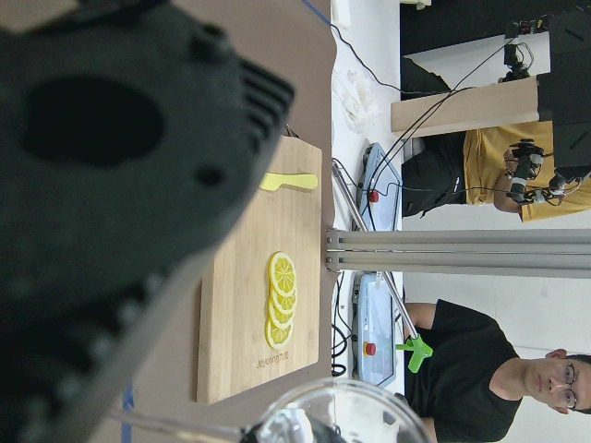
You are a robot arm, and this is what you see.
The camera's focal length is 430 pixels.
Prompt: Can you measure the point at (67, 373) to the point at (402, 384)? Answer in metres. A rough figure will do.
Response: About 1.39 metres apart.

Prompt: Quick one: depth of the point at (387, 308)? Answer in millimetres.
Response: Looks like 1152 millimetres.

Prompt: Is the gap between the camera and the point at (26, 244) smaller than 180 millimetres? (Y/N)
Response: Y

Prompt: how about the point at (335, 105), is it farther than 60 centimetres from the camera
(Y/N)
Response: Y

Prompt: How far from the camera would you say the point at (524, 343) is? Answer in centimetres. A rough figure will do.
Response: The point at (524, 343) sits about 225 centimetres away.

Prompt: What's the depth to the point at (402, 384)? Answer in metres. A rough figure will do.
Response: It's 1.33 metres away.

